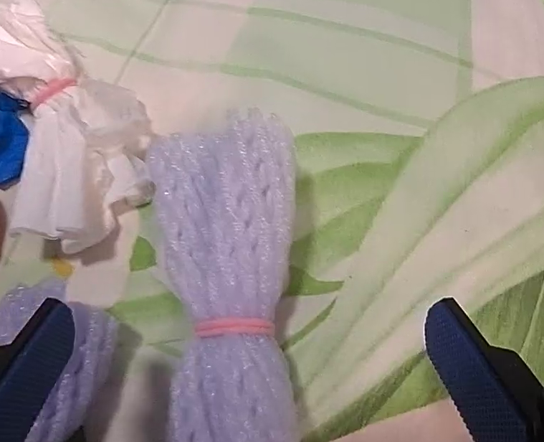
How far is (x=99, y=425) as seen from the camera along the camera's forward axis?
14.6 cm

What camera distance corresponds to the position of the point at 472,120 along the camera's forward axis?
193 millimetres

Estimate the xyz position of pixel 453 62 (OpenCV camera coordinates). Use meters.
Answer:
(0.095, -0.079, 0.204)

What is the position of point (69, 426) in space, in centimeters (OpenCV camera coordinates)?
(-6.9, 7.3, 13.0)

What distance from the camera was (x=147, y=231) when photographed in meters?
0.176

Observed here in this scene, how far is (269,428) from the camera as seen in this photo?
0.408 feet

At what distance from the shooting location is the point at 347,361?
0.513 ft

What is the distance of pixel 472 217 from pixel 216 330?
0.380 feet

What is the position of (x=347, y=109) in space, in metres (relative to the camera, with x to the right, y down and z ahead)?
(0.035, -0.050, 0.194)

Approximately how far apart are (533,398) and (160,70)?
208 mm

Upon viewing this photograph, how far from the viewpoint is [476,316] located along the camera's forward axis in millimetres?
163

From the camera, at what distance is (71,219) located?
0.158 m

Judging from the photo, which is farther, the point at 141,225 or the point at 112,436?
the point at 141,225

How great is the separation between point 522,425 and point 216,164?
128 millimetres

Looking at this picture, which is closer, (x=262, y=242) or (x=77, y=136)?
(x=262, y=242)

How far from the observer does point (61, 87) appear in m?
0.181

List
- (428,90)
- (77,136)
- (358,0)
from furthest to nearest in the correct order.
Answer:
(358,0) → (428,90) → (77,136)

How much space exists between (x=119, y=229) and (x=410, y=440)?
0.143 meters

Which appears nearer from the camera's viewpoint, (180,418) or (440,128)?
(180,418)

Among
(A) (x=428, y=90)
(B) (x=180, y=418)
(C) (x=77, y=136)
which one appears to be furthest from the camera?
(A) (x=428, y=90)

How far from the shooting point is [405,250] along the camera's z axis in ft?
0.561

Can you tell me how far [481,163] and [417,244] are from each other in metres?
0.053
